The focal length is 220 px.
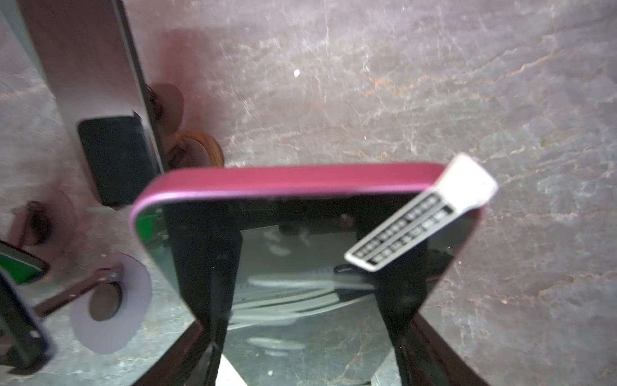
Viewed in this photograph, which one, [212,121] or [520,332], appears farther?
[212,121]

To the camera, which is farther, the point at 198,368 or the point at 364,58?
the point at 364,58

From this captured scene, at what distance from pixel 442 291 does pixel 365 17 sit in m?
0.294

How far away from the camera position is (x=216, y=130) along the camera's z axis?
0.825ft

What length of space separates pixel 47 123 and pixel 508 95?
1.808 feet

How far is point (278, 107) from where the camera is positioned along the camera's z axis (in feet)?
0.816

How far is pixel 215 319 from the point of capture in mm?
70

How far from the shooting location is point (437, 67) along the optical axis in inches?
9.37

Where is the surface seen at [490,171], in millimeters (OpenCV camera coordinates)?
(176, -14, 205)

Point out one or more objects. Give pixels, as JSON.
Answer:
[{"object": "magenta phone", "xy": [300, 180]}]

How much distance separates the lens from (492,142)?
211 mm

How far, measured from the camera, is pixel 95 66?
14.7cm

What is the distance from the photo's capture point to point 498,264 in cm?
18.5

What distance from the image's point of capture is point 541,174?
19.9cm

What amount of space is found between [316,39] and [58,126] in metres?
0.350

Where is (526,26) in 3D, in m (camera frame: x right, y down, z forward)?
(0.244, -0.165, 0.238)

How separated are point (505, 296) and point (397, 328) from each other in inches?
6.75

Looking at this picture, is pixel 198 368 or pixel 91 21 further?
pixel 91 21
